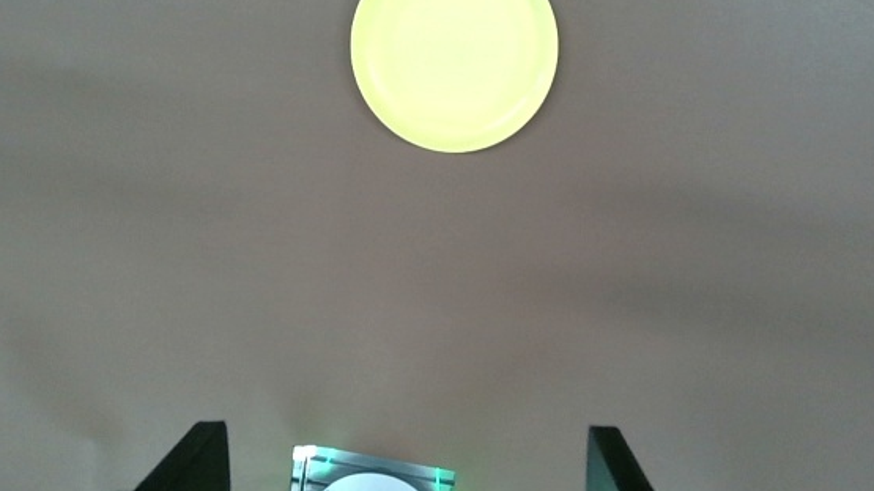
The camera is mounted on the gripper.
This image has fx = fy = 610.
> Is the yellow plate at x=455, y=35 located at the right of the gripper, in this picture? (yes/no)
yes
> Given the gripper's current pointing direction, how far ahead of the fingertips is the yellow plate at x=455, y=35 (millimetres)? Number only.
411
